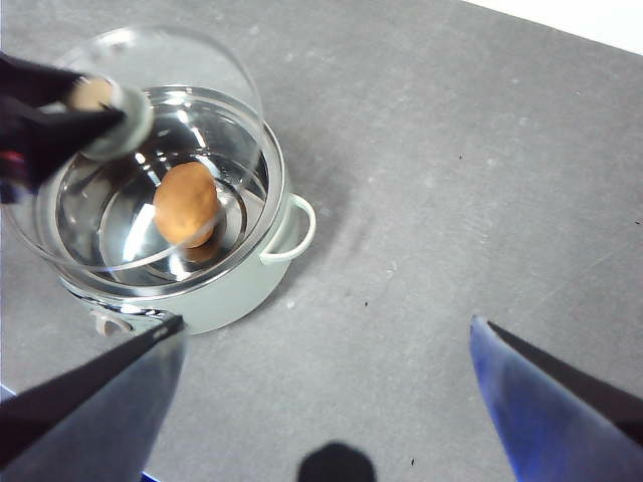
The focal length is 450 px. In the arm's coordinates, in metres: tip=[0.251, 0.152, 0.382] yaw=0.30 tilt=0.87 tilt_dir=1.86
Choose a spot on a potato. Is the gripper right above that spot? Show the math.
Potato: pixel (186, 204)
Going straight down, the gripper lands at: (319, 440)
Error right in the image ≈ -0.137 m
Error up in the image ≈ 0.204 m
Image right, in the arm's axes = (cos(yaw), sin(yaw)) = (cos(0.30), sin(0.30)) = (0.955, 0.296)
Image up, in the arm's axes = (-sin(yaw), cos(yaw)) = (-0.296, 0.955)
Move = error right * image right + error up * image up = -0.137 * (0.955, 0.296) + 0.204 * (-0.296, 0.955) = (-0.191, 0.154) m
Goal = tip + move = (0.251, 0.152) + (-0.191, 0.154) = (0.060, 0.306) m
Distance to move = sqrt((-0.191)^2 + 0.154^2) = 0.245 m
Lined up (within 0.02 m)? 0.245 >= 0.02, so no
